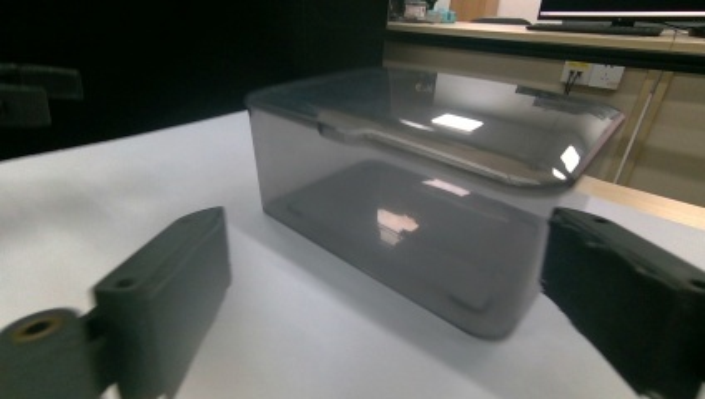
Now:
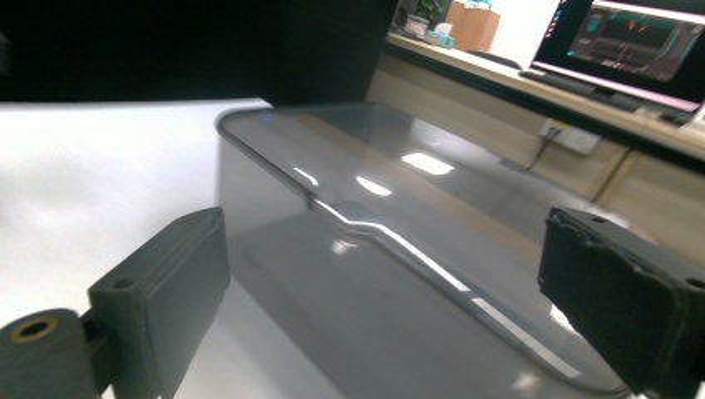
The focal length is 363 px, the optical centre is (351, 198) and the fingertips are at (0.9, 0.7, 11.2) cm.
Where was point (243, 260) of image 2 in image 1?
[289, 213]
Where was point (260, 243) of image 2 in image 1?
[302, 198]
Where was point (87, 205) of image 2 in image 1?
[159, 197]
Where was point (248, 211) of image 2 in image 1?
[286, 174]
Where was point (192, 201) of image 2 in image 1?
[240, 184]
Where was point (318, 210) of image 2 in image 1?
[329, 134]
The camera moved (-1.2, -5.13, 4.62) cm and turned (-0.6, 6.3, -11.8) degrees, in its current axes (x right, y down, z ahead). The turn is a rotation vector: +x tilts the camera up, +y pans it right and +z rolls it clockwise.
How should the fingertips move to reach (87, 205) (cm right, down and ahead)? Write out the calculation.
Match in image 1: (159, 197)
Lens distortion: small
With the camera's turn undone = (159, 197) rotated by (0.6, -6.3, 11.8) degrees = (110, 147)
Disparity in y = 147 - 205 = -58 px
Pixels from centre = 147 - 198 = -51 px
Depth = (focal length × move down - pixels from centre × move ahead) / disparity = (363 × (-5.13) - (-51) × 4.62) / (-58) = (-1862.19 - (-235.62)) / (-58) = -1626.57 / (-58) = 28.0 cm
Right of the camera ≈ -20.7 cm
Down from the camera ≈ 0.5 cm
From the fingertips = (right, down, depth) - fingertips = (-20.7, 0.5, 28.0) - (0.9, 0.7, 11.2) = (-21.6, -0.2, 16.8) cm
Between the fingers? no
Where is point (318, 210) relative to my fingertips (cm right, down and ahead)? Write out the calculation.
Match in image 1: (329, 134)
Lens distortion: small
With the camera's turn undone = (329, 134) rotated by (0.6, -6.3, 11.8) degrees = (303, 122)
Disparity in y = 122 - 210 = -88 px
Pixels from centre = 122 - 198 = -76 px
Depth = (focal length × move down - pixels from centre × move ahead) / disparity = (363 × (-5.13) - (-76) × 4.62) / (-88) = (-1862.19 - (-351.12)) / (-88) = -1511.07 / (-88) = 17.2 cm
Right of the camera = (x - centre x) × depth / focal length = (318 - 351) × 17.2 / 363 = -1.6 cm
Down from the camera = (y - centre y) × depth / focal length = (210 - 198) × 17.2 / 363 = 0.6 cm
From the fingertips = (right, down, depth) - fingertips = (-1.6, 0.6, 17.2) - (0.9, 0.7, 11.2) = (-2.5, -0.1, 6.0) cm
Between the fingers? no
